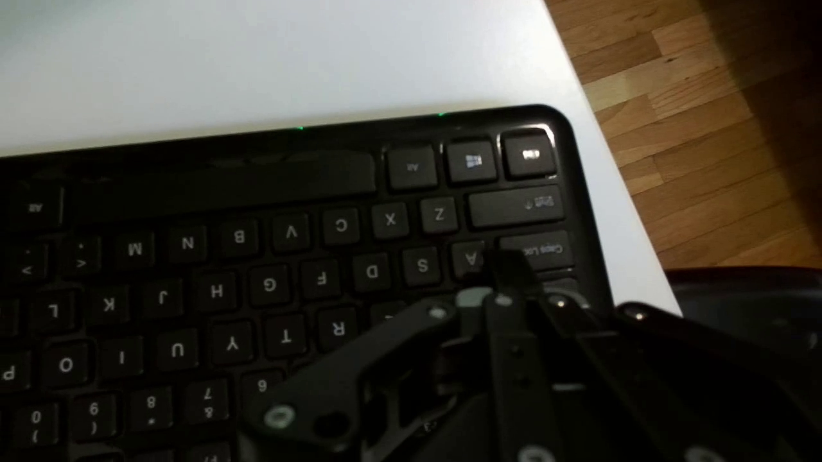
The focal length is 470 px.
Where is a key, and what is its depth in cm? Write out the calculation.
Location: (207, 393)
Edges: (185, 404), (228, 398)
Size in the image = √((228 − 185)² + (404 − 398)²) = 43 px
True size ≈ 1.5 cm
Distance from the camera = focal length × true size / size in the image = 470 × 1.5 / 43 = 16.4 cm
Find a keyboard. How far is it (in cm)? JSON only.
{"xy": [209, 255], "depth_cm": 17.5}
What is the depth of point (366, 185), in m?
0.182
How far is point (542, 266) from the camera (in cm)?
17.9
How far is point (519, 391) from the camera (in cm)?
8.5
